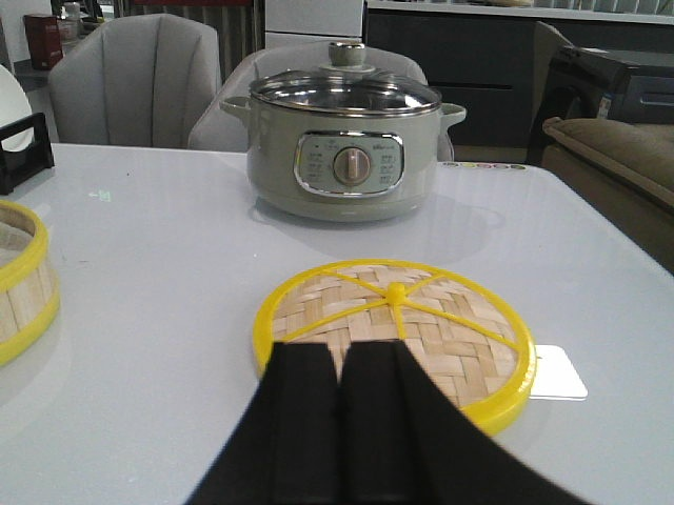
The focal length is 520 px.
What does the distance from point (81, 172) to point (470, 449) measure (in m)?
0.787

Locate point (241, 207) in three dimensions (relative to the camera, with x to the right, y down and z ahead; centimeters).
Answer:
(-11.9, -4.2, 66.9)

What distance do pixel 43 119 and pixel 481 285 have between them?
63.2cm

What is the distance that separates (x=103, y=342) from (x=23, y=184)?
0.399 m

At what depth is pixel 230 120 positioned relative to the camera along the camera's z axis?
95.3 centimetres

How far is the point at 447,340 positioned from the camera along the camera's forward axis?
377 mm

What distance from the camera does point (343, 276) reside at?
1.509 feet

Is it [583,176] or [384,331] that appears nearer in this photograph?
[384,331]

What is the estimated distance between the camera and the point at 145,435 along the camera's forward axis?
33.1cm

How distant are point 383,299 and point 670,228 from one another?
106.2cm

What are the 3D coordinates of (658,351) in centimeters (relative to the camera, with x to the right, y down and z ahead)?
(27.2, 9.3, 43.8)

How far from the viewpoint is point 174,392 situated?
14.35 inches

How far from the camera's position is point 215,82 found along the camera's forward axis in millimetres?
1370

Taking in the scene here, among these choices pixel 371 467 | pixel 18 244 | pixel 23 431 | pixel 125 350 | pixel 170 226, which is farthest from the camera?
pixel 170 226

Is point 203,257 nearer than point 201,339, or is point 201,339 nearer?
point 201,339

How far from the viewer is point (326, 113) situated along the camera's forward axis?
0.554 metres

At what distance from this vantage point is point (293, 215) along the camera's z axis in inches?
25.73

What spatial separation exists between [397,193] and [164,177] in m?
0.354

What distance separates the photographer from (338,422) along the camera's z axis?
8.9 cm

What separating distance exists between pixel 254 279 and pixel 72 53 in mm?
1226

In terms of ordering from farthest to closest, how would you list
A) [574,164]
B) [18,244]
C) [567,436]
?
[574,164] → [18,244] → [567,436]

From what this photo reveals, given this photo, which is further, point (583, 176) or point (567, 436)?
point (583, 176)

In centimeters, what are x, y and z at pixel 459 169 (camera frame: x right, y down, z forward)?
(21.0, -11.7, 86.4)
